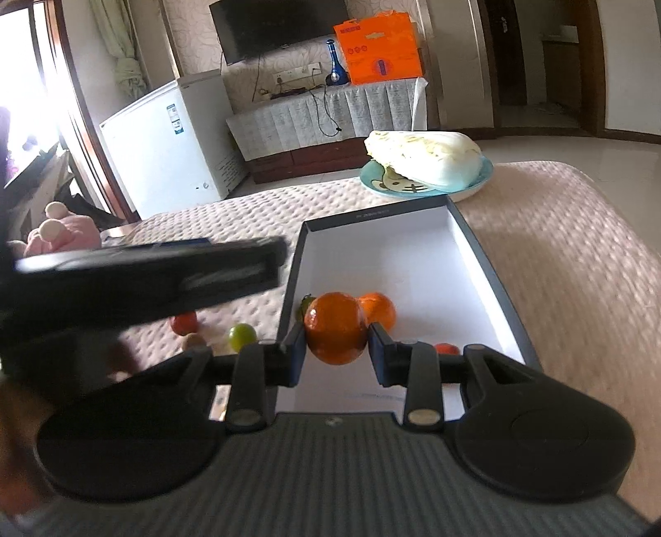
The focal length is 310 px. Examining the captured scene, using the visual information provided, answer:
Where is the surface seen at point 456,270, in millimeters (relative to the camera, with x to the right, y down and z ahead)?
(121, 16, 291)

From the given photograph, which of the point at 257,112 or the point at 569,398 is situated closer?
the point at 569,398

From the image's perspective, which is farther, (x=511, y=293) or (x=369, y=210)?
(x=369, y=210)

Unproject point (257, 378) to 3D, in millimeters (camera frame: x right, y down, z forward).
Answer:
(-20, 32, 72)

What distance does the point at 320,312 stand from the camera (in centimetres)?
13.9

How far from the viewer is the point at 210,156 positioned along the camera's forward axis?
173.5 cm

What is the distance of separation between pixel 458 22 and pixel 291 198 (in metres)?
1.849

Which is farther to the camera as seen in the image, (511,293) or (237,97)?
(237,97)

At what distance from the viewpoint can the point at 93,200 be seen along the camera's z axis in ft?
5.994

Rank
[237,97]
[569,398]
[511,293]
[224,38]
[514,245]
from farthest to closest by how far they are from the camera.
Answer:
[237,97], [224,38], [514,245], [511,293], [569,398]

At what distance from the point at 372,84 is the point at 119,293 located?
1688 mm

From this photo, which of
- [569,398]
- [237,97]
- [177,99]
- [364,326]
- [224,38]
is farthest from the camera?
[237,97]

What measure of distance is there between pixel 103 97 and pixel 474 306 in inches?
108.52

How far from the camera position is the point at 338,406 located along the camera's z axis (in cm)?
20.5

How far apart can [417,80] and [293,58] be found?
3.070ft

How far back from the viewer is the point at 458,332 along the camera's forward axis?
23.2 cm

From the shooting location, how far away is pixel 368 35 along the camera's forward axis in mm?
1289

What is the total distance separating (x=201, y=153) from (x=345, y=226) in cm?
164.9

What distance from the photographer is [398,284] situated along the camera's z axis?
295 mm

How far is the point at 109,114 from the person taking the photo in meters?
1.760

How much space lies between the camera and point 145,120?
154.3 centimetres

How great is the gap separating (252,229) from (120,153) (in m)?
1.978

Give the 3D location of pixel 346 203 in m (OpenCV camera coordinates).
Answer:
(0.016, -0.077, 0.461)
